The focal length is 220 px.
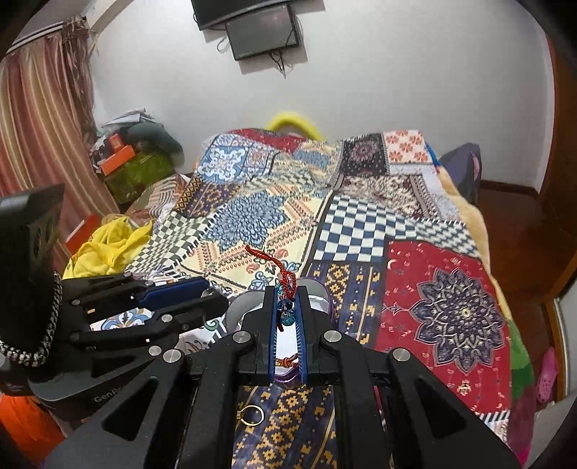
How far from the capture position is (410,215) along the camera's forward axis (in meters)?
0.34

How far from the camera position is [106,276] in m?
0.14

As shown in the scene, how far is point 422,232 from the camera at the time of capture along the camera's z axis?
0.881 ft

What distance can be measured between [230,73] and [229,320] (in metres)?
1.46

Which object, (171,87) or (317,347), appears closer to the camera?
(317,347)

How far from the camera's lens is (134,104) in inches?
52.29

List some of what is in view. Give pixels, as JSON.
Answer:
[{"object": "red corded bracelet", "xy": [287, 281]}]

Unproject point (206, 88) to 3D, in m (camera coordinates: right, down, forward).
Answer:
(-0.501, -1.010, 1.195)

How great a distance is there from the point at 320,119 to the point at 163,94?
1.19 m

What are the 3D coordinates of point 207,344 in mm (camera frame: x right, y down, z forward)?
(-77, 111, 206)

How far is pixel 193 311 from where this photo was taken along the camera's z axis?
12.9 cm

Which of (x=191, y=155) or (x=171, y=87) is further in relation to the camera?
(x=191, y=155)

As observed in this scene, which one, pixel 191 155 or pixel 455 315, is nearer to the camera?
pixel 455 315

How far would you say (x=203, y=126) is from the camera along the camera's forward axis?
4.619 feet

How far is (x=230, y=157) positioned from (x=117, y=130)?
1.29 meters

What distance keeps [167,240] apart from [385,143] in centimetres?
63.4

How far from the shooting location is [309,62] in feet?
3.18

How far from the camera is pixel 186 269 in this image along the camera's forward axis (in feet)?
0.95
